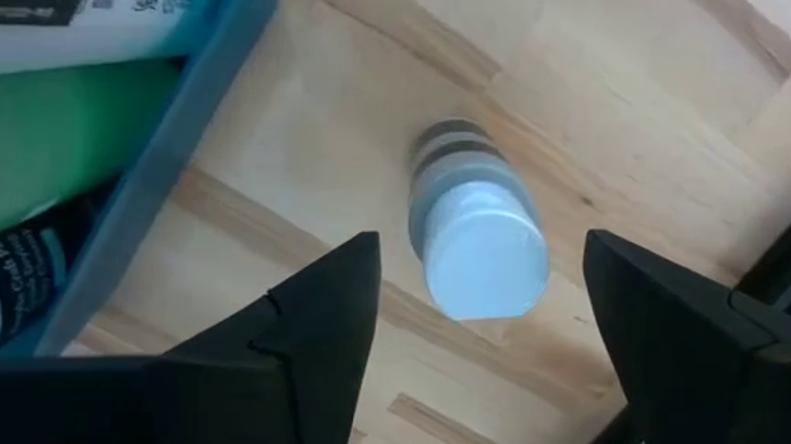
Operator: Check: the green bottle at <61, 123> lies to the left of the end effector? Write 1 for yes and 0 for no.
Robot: 1
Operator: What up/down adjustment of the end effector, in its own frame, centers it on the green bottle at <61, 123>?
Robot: up: 2.6 cm
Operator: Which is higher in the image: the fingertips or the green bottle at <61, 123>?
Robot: the green bottle at <61, 123>
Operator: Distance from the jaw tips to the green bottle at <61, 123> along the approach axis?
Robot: 1.6 cm
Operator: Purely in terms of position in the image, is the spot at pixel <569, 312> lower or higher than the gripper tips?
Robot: lower
